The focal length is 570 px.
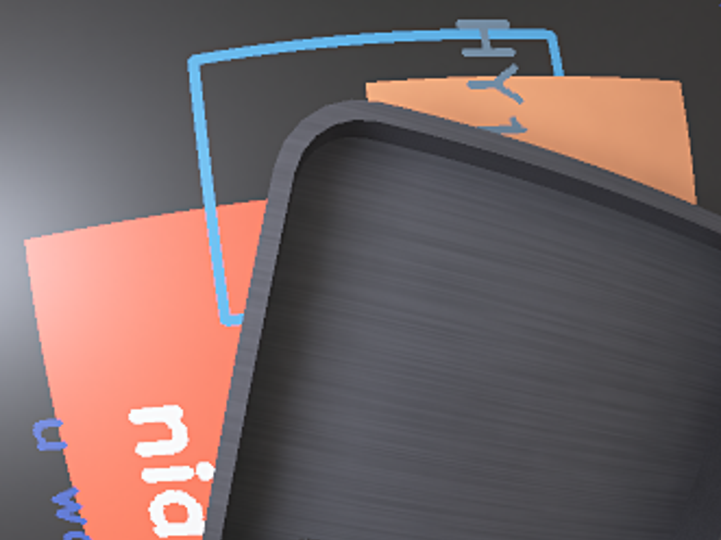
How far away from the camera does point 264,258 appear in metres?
0.150

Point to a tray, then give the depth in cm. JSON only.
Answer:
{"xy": [489, 397], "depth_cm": 18.6}

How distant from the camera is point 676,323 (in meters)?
0.192

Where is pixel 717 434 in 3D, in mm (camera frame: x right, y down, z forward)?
(145, 60, 193)

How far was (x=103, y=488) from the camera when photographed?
0.177m

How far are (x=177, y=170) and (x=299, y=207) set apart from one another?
41 mm

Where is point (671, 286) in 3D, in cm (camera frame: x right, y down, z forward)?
(11.5, 0.3, 19.1)

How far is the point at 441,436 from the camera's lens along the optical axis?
7.28 inches

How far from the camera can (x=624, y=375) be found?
191 millimetres

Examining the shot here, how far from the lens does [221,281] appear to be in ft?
0.584

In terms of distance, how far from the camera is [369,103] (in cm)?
15.0

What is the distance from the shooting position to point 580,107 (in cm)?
18.7
